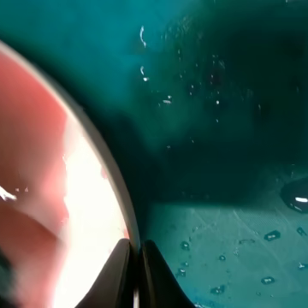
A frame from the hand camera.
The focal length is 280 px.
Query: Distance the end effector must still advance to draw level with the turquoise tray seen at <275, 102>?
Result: I'd say 1.0 cm.
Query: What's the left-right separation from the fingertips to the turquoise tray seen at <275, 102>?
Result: Around 4.2 cm right.
